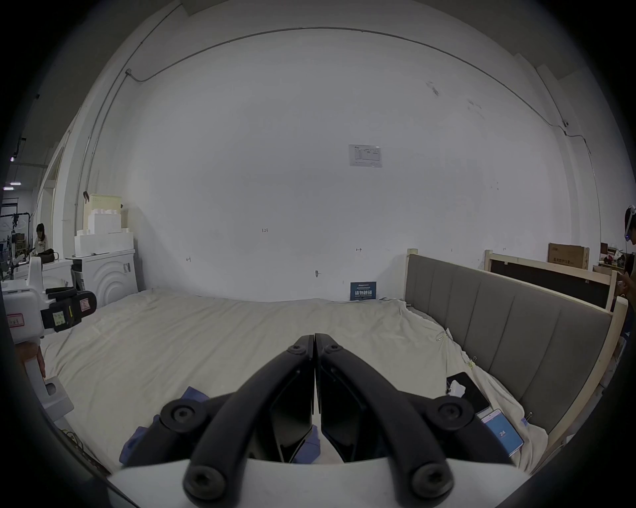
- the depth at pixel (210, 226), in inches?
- It's 47.2 in away.
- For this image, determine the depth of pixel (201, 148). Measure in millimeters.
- I'd estimate 1138 mm.
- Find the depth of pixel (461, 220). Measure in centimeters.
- 116.5 cm.
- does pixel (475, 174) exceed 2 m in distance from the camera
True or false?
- False.
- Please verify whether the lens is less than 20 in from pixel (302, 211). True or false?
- False.
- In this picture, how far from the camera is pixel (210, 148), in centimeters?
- I'd say 113.8 cm.
